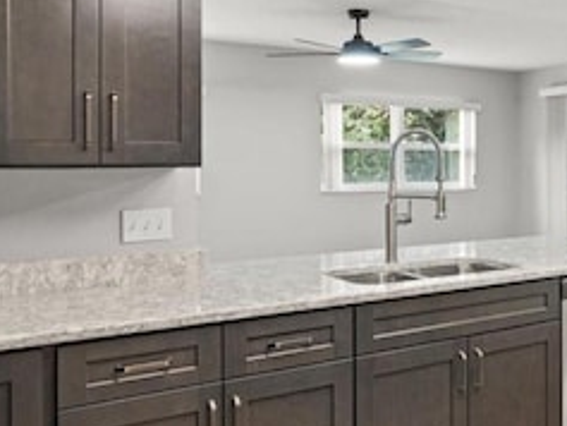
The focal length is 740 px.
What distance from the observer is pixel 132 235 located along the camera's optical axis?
294cm

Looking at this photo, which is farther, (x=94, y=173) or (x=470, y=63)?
(x=470, y=63)

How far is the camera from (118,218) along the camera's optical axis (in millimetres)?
2924

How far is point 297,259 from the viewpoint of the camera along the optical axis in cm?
332

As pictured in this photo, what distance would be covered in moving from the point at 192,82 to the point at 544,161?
5.66 m

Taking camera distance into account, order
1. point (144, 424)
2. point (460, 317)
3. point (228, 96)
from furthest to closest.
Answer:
point (228, 96) → point (460, 317) → point (144, 424)

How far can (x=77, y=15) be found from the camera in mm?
2612

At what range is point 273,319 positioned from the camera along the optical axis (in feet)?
7.69

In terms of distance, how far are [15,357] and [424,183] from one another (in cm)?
592

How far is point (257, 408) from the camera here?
2.33 m

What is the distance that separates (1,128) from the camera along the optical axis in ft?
8.34

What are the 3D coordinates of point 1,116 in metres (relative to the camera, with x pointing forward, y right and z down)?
(2.54, -0.82, -0.30)

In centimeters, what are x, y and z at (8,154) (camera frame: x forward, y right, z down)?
(256, -81, -19)

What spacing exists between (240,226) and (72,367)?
454cm

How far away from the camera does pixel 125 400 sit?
220cm

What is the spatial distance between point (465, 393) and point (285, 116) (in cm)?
444

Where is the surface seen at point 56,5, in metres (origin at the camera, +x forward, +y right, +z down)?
(2.59, -0.69, -0.67)

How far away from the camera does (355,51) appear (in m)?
4.81

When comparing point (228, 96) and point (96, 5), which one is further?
point (228, 96)

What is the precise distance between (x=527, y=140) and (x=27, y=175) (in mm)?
6105

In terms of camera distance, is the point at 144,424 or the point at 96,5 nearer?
the point at 144,424

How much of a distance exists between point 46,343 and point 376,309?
0.96 meters

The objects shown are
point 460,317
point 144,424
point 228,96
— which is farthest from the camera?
point 228,96
